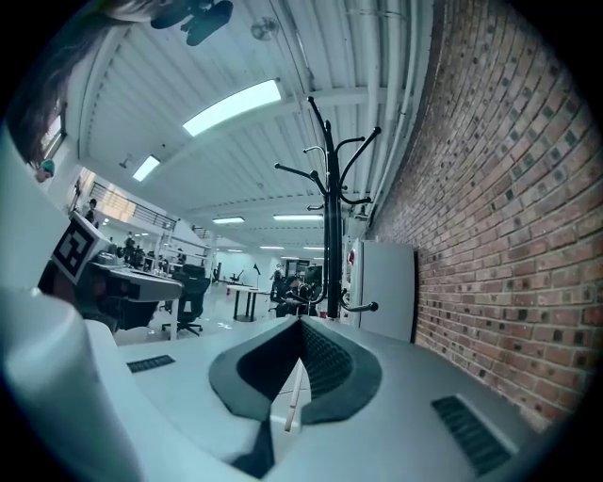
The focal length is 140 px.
[INFO] distance from camera to the spot at (265, 305): 14.4ft.
[INFO] the spot at (430, 289) depth value: 3.0ft.
[INFO] depth reading for the spot at (389, 250): 3.9ft.
[INFO] the spot at (220, 130) depth: 4.5ft.
[INFO] 3D distance between the spot at (430, 289) and the spot at (228, 125): 8.7ft.
[INFO] camera-to-spot at (247, 165) distance: 7.6ft.
[INFO] true distance the spot at (265, 305) to the spot at (389, 250): 14.0ft.
[INFO] depth of the spot at (330, 136): 1.5ft.
